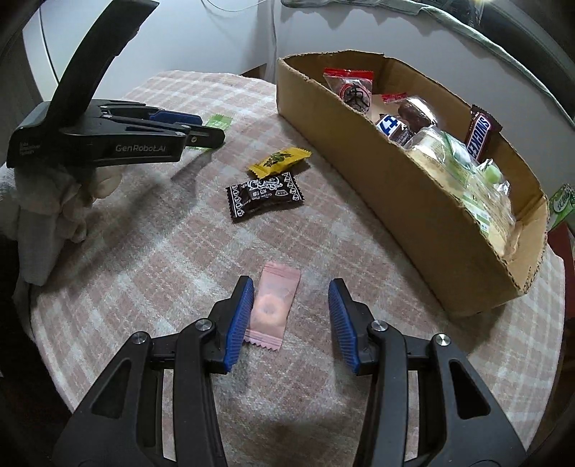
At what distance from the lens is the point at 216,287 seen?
0.406ft

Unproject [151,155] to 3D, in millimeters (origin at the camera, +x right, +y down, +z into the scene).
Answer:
(-80, -42, 108)

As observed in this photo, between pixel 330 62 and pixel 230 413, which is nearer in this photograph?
pixel 230 413

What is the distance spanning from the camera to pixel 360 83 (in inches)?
6.75

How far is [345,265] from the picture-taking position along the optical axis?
13.3cm

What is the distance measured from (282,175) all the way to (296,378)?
134mm

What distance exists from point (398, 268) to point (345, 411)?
95mm

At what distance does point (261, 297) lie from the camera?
0.396ft

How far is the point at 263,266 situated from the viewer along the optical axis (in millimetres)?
132

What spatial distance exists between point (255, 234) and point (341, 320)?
0.08m

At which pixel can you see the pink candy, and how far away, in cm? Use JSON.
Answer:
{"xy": [272, 305], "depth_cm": 11.9}

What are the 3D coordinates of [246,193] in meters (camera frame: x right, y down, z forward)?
(-0.029, -0.024, 0.150)

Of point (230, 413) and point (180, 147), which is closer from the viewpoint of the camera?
point (230, 413)

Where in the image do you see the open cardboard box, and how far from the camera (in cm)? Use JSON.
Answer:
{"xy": [377, 168], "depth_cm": 12.2}

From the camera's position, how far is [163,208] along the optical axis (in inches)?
5.95

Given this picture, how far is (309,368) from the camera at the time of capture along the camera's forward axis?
0.10m

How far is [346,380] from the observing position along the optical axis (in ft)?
0.32

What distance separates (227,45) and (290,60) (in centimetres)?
47.6

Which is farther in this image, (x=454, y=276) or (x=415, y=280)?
(x=415, y=280)
